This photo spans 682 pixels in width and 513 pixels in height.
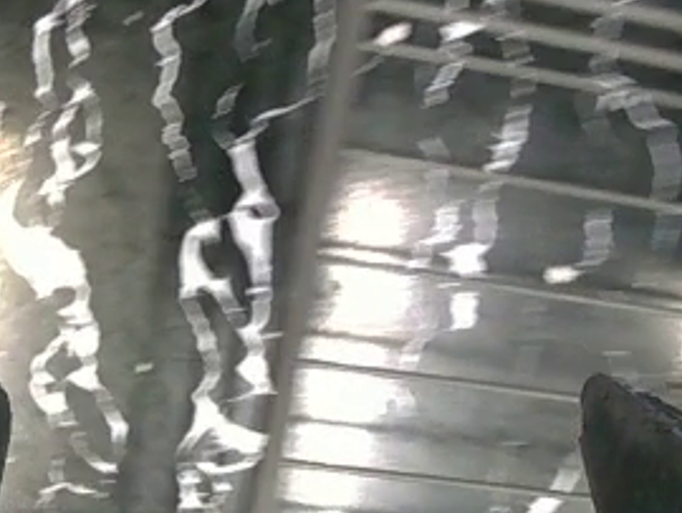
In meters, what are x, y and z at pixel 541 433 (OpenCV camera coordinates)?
(0.064, 0.057, 0.316)

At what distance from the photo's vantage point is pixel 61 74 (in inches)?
11.05

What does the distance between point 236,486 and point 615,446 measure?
18.6 cm

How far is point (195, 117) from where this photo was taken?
28.8 centimetres

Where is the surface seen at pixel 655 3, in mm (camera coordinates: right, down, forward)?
(96, -77, 304)

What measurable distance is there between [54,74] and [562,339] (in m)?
0.174

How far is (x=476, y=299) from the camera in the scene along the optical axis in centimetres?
30.7

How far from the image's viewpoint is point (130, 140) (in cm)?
28.6

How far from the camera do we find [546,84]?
302 mm

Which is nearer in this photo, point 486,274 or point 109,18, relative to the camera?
point 109,18

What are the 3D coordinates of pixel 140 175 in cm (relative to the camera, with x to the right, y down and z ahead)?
(-5.9, -2.4, 28.7)

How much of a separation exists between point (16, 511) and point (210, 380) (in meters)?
0.071

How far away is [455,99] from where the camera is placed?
0.298m

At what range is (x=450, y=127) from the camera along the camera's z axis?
29.9 cm

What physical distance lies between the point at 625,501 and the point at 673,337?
199 mm

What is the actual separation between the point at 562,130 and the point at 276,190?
0.294 ft

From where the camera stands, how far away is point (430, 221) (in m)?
0.302

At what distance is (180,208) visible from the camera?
29.0 cm

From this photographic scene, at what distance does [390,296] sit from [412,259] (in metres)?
0.014
